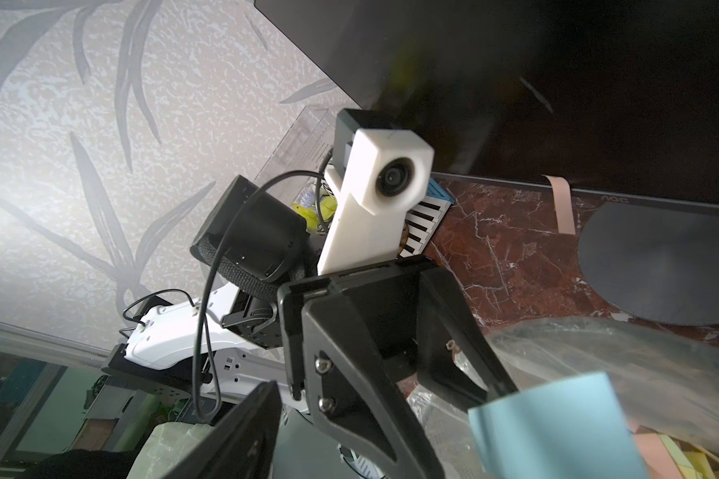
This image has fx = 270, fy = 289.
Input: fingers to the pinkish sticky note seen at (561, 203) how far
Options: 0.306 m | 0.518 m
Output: 0.306 m
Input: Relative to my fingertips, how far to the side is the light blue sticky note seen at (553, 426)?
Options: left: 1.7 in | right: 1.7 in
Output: right: 1.7 in
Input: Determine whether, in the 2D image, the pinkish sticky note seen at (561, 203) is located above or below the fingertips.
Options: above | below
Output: above
